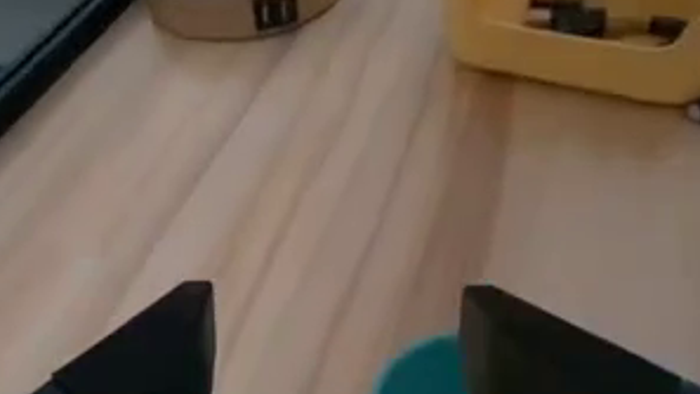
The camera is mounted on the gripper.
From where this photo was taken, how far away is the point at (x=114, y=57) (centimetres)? 46.9 cm
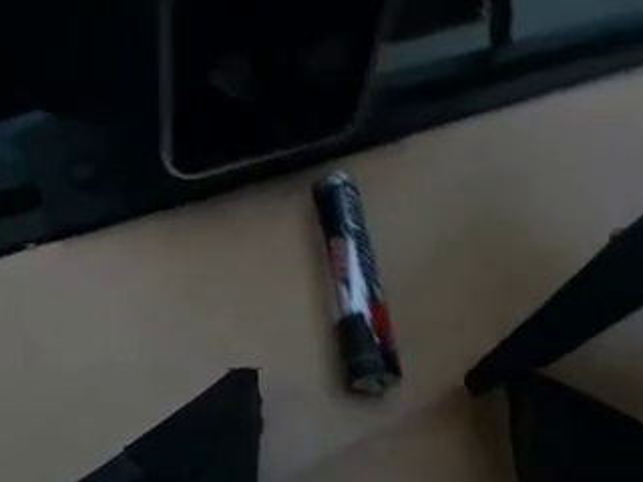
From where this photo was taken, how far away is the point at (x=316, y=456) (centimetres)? 10.4 cm
